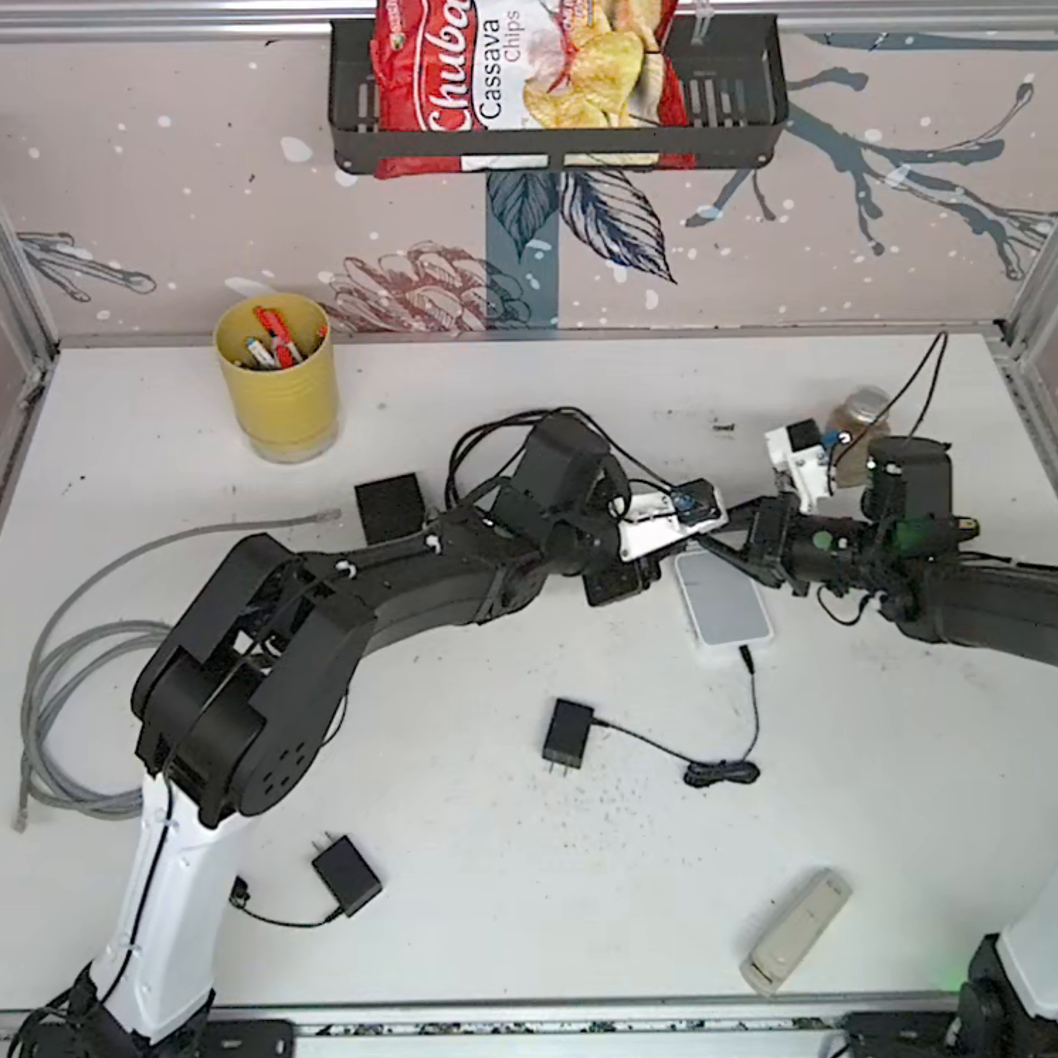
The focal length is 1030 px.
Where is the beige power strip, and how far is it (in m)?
(814, 906), 0.790 m
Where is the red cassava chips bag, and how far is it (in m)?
(453, 47), 0.887 m
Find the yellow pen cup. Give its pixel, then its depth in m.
(281, 372), 1.004 m
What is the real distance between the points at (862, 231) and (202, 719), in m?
0.943
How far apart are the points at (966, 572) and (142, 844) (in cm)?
55.4
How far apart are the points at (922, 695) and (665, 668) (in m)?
0.232
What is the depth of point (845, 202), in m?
1.152
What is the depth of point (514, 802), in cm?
88.6
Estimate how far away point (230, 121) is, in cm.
106.2
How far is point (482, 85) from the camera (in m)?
0.898
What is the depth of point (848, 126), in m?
1.078
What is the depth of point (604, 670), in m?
0.963
